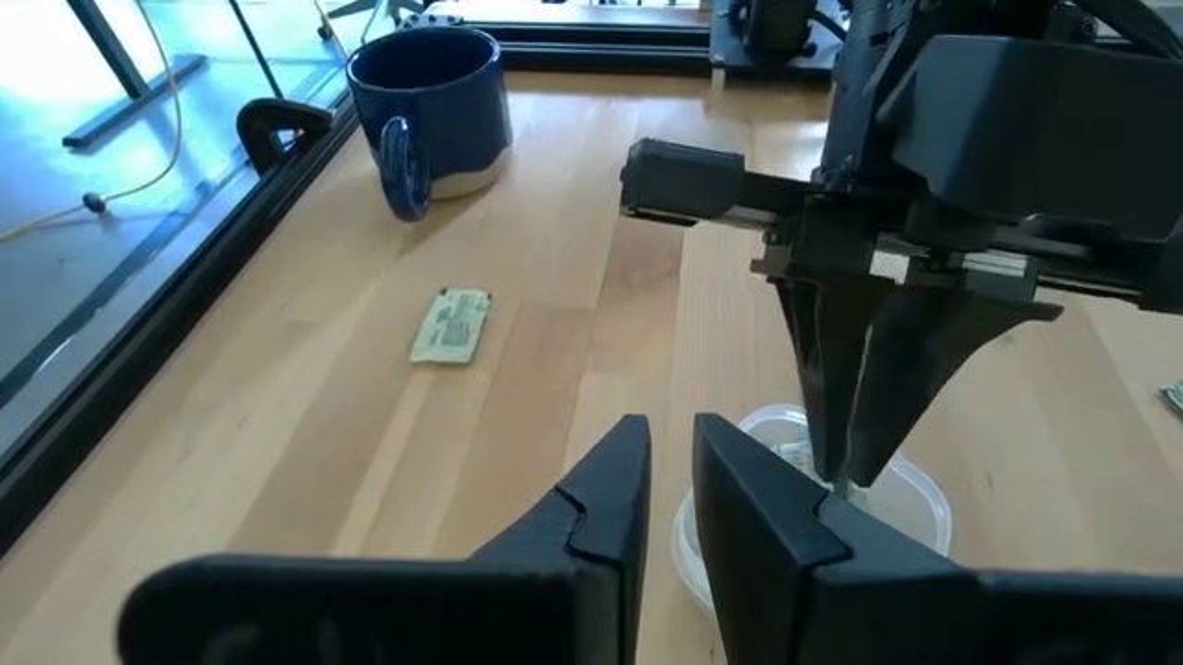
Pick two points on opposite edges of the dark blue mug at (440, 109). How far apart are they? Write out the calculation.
Real size ≈ 10.1 cm
Edges: (366, 135), (504, 88)
Apparent size = √((504 − 366)² + (135 − 88)²) = 146 px
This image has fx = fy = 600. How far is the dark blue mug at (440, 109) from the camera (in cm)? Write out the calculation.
Distance = focal length × real size / apparent size = 600 × 10.1 / 146 = 41.5 cm
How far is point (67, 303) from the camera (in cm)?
175.5
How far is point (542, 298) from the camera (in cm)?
37.1
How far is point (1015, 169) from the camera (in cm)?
11.8
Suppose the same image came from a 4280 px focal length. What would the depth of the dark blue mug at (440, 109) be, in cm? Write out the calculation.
Distance = focal length × real size / apparent size = 4280 × 10.1 / 146 = 296.1 cm
